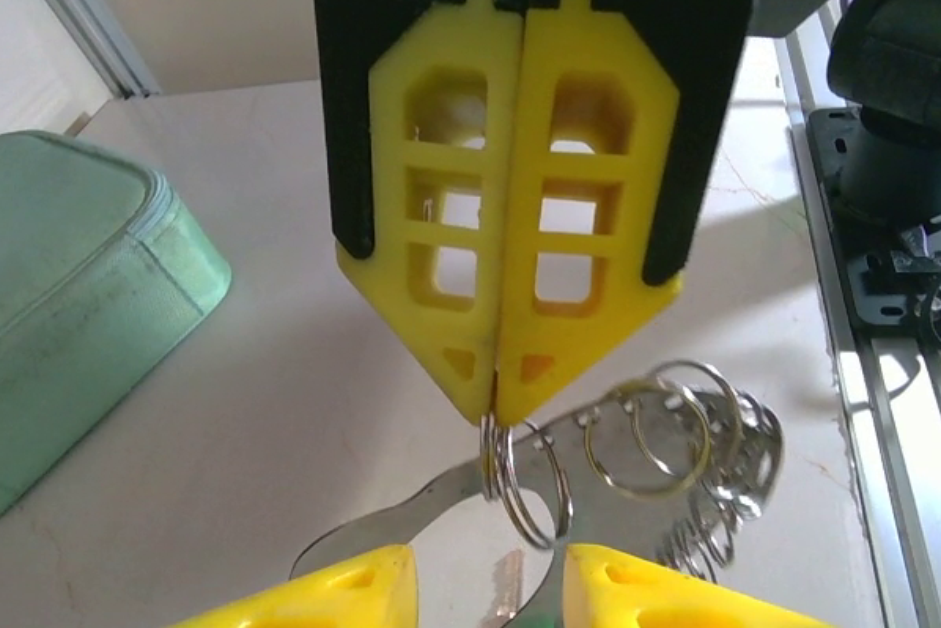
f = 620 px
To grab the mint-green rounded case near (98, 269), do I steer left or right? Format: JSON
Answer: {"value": "left"}
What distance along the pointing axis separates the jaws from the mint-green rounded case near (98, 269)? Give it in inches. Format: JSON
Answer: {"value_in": 11.1}
